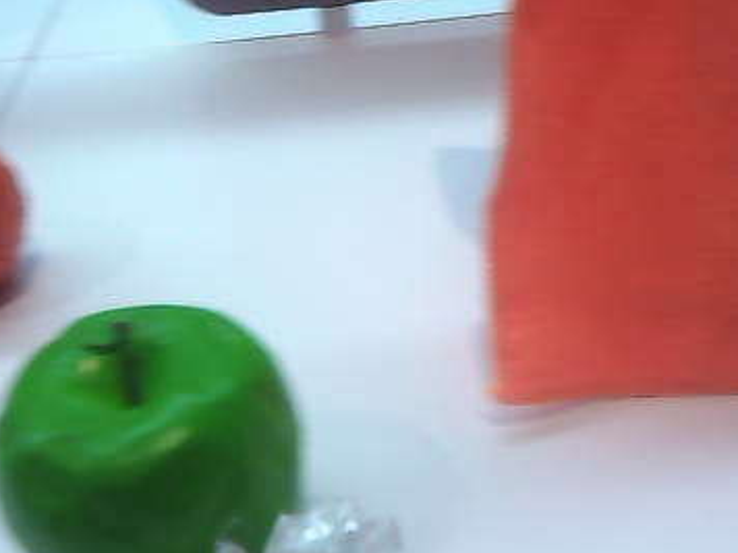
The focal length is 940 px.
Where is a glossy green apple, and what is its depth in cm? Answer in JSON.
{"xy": [146, 456], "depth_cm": 21.6}
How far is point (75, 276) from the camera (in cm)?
40.0
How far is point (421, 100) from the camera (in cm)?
52.0
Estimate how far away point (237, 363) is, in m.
0.237
